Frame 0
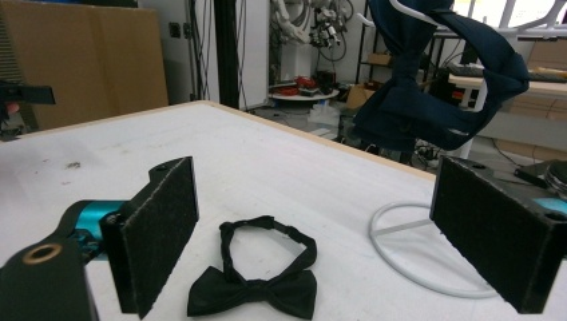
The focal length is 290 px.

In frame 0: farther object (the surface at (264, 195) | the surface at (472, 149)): the surface at (472, 149)
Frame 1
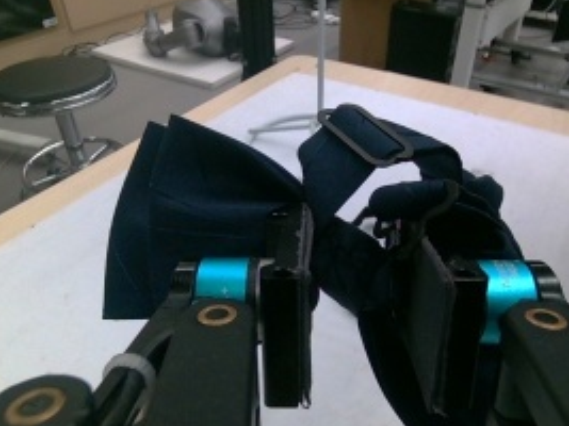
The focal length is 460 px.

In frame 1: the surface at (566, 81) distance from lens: 7ft
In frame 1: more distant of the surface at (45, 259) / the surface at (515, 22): the surface at (515, 22)
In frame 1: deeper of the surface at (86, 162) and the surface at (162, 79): the surface at (162, 79)
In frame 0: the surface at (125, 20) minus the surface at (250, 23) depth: -2ft
